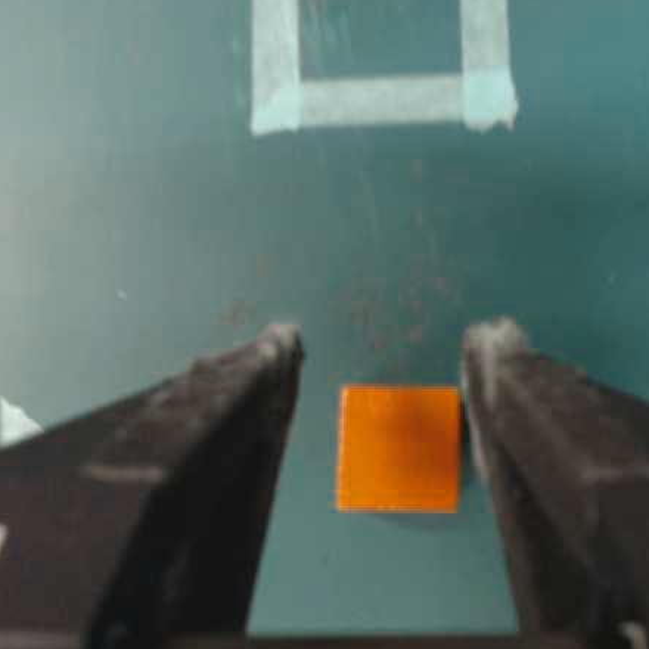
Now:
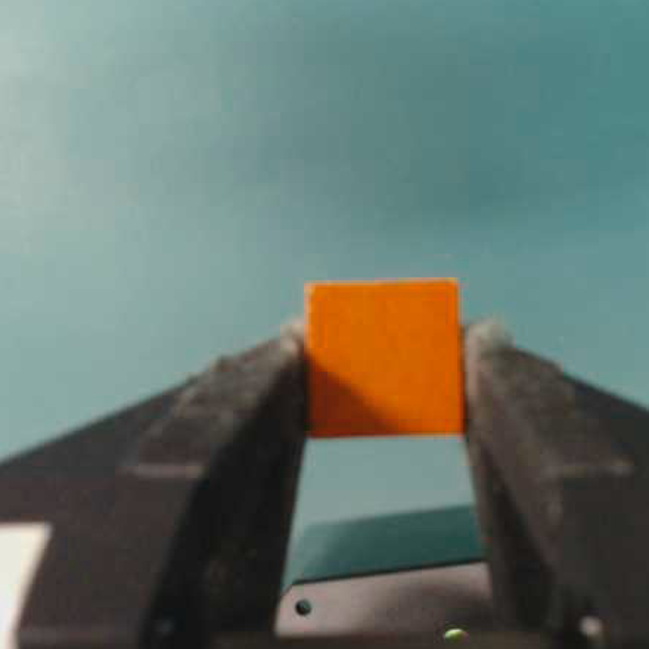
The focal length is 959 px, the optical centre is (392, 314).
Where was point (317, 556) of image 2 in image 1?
out of view
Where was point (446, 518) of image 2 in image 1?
out of view
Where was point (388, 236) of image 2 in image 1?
out of view
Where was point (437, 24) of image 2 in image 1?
out of view
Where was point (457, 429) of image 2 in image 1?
moved
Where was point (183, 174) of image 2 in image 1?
out of view
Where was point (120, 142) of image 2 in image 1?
out of view
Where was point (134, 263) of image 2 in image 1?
out of view
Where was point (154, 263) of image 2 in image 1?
out of view
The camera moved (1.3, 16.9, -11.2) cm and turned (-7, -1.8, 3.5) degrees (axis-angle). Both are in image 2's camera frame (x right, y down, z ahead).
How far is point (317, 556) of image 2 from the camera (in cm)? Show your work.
In image 1: out of view, so can't triangulate
Depth ≈ 31.5 cm
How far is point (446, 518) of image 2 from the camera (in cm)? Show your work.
In image 1: out of view, so can't triangulate
Depth ≈ 31.3 cm
